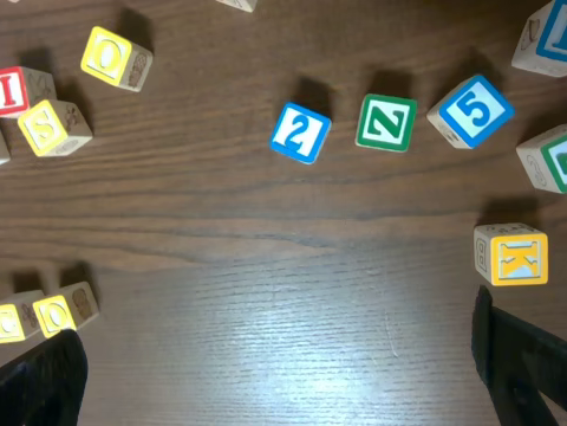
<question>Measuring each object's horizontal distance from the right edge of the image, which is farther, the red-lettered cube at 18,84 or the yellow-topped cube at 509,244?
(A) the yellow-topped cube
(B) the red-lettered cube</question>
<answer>(B) the red-lettered cube</answer>
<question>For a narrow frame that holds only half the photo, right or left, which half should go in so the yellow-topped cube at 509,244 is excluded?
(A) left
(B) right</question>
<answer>(A) left</answer>
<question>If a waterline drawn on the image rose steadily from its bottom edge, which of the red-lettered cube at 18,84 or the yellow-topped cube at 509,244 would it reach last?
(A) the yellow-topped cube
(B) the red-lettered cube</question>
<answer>(B) the red-lettered cube</answer>
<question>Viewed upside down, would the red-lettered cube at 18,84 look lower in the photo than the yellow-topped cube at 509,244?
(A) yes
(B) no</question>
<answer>(A) yes</answer>
